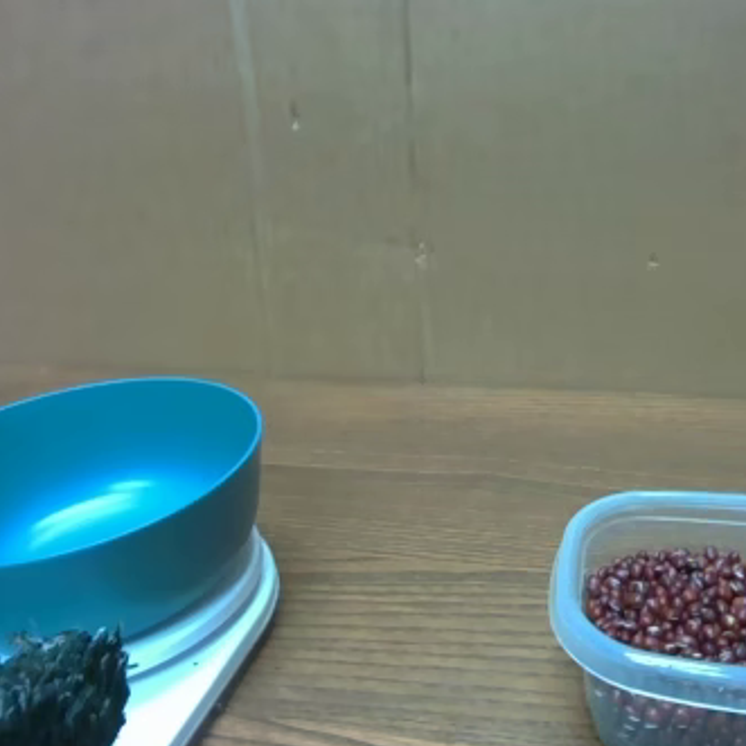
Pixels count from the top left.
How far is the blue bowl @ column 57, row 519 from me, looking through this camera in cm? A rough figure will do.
39
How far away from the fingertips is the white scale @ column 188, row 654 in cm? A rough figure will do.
27
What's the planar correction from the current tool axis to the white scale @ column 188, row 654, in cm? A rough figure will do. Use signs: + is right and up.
(-13, -16)
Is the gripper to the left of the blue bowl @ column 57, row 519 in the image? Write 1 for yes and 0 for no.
0
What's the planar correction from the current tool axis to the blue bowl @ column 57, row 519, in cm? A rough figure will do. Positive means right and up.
(-23, -15)
